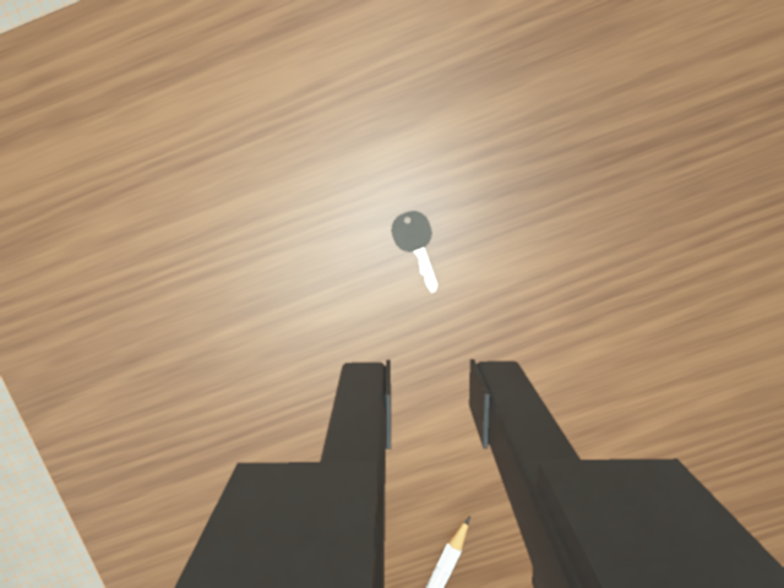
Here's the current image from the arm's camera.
[request] How far does the arm still need to advance before the fingertips are even with the key in m?
[reply] 0.221
[request] Determine if the end effector, advanced 0.47 m along its pointing direction, would still be short of the point at <583, 343>.
[reply] nope
[request] Up or down in my own frame, to aim at the point at <440, 535>?
[reply] down
[request] Do I correct left or right to get aligned with the point at <440, 535>?
[reply] right
[request] How far must the jaws travel forward to reach the level of the point at <85, 300> in m?
[reply] 0.226
